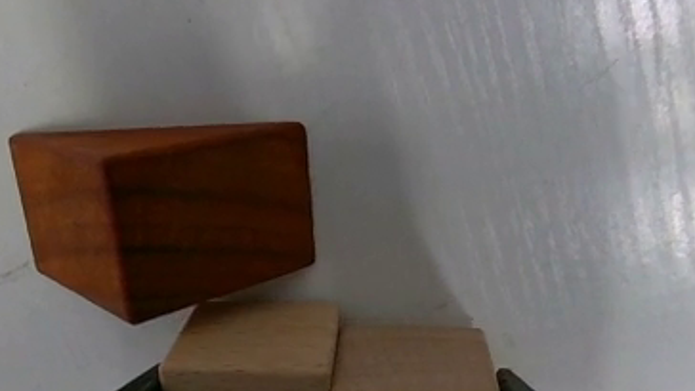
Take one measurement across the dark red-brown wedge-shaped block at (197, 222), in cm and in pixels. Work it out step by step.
Actual size ~ 5.8 cm
Endpoints: (26, 229), (313, 218)
Size in the image = sqrt((313 - 26)**2 + (229 - 218)**2) = 287 px
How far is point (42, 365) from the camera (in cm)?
16.6
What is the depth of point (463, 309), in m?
0.16
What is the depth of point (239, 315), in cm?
15.1
